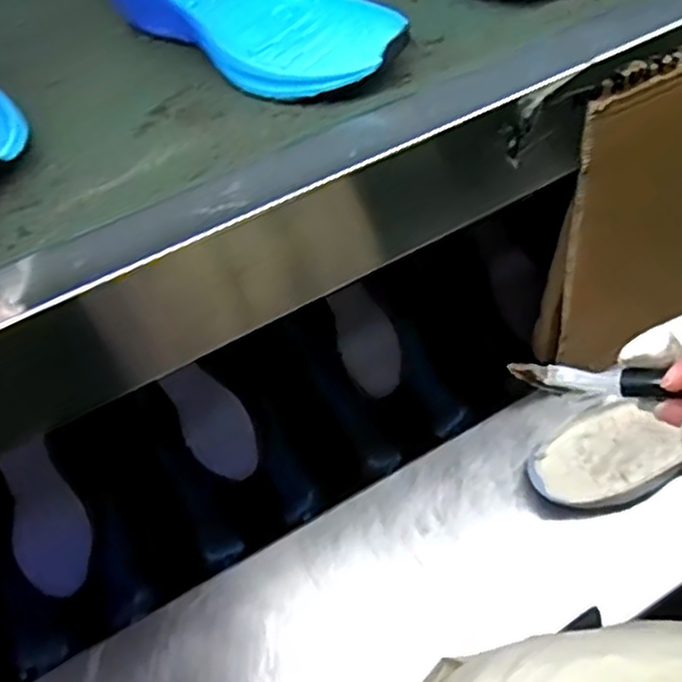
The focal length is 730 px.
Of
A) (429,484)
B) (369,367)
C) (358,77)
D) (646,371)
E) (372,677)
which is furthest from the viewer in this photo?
(369,367)

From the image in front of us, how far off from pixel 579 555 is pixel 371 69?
50.5cm

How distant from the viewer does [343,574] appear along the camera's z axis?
72.0cm

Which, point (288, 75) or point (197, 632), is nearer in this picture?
point (288, 75)

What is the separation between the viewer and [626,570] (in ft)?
2.264

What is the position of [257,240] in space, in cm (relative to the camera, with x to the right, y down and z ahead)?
(-8.5, -10.5, 76.4)

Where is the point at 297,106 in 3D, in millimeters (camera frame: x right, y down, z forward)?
(-27, -147, 456)

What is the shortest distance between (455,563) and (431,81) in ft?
1.501

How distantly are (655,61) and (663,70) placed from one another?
0.012m

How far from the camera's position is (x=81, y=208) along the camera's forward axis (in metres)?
0.427

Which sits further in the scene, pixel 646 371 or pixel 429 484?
pixel 429 484

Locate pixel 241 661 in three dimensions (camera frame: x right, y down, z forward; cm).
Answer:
(-8.8, 28.6, 68.5)

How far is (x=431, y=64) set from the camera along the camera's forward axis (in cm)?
46.5

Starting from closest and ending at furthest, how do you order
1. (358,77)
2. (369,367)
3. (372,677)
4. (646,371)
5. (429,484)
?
1. (646,371)
2. (358,77)
3. (372,677)
4. (429,484)
5. (369,367)

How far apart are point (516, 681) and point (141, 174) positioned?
1.084 ft

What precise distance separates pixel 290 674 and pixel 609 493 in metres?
0.344

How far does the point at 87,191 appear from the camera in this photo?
1.423 feet

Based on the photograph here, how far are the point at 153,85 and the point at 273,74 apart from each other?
3.58 inches

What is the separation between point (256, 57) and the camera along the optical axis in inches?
18.55

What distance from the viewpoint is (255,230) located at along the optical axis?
761 mm

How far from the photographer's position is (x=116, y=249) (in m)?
0.402

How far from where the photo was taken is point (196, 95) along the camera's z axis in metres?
0.477
